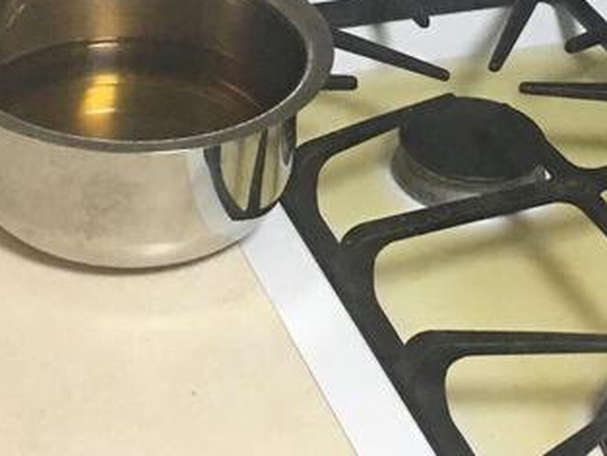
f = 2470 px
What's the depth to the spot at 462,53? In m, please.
It's 1.471 meters away.
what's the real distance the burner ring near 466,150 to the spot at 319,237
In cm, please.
Approximately 11.3 centimeters.
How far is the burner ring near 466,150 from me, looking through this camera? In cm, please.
Maybe 133.0 centimeters.
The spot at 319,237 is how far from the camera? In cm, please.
125.6 centimeters or so.
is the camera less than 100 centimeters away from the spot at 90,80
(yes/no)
no
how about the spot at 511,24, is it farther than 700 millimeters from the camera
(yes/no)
yes
